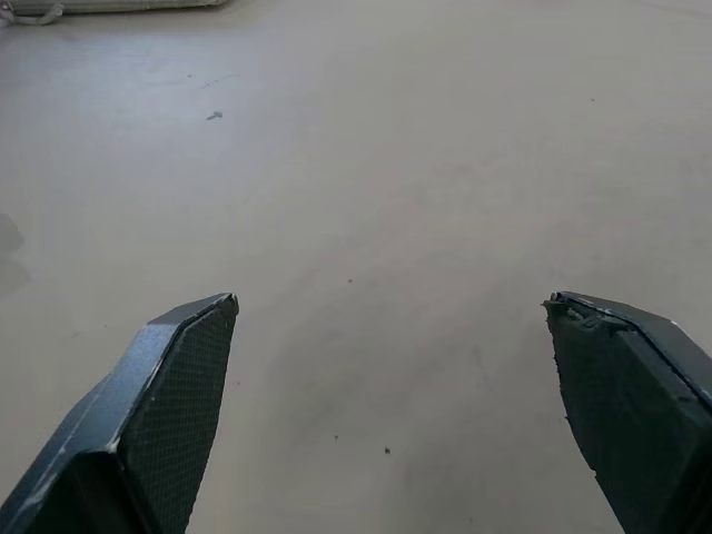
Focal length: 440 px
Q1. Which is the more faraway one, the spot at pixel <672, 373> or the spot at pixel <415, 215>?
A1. The spot at pixel <415, 215>

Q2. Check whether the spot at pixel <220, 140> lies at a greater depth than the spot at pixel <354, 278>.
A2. Yep

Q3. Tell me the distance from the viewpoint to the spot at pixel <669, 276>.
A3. 12.8 cm

